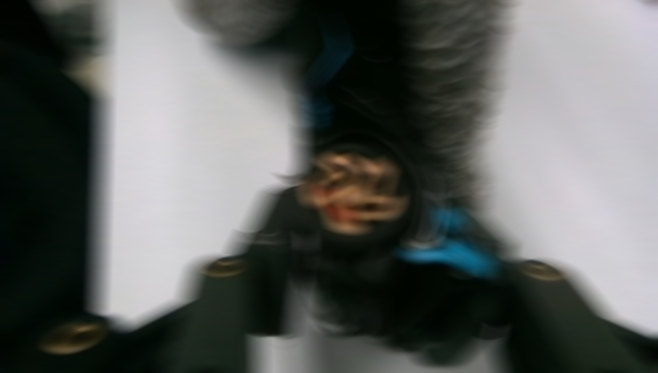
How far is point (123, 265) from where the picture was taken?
12.7 centimeters
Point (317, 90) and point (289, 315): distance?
5.1 centimeters
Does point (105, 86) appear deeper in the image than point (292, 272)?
yep
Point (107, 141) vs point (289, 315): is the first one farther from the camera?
yep
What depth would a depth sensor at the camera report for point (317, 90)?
7.8 centimeters
